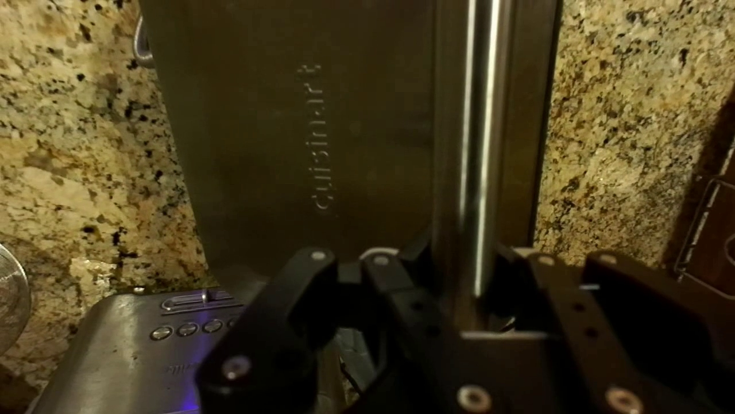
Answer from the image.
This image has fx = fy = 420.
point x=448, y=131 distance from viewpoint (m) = 0.118
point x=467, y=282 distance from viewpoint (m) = 0.135
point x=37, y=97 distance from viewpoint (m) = 0.384
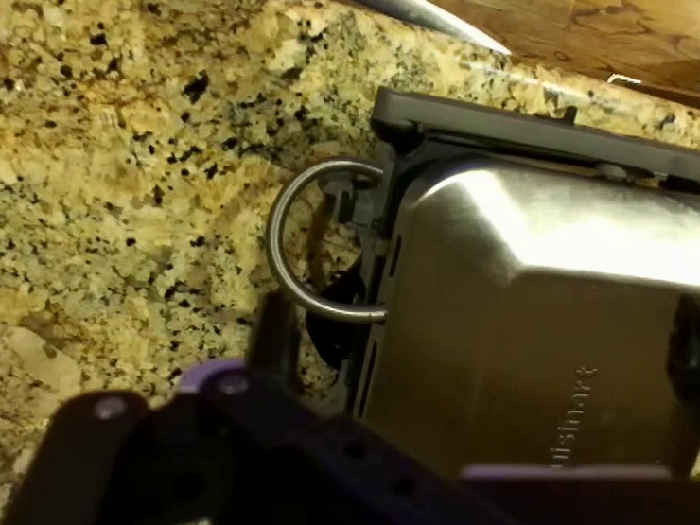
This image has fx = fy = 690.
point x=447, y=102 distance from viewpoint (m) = 0.380
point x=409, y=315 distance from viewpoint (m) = 0.378
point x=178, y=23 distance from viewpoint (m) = 0.449
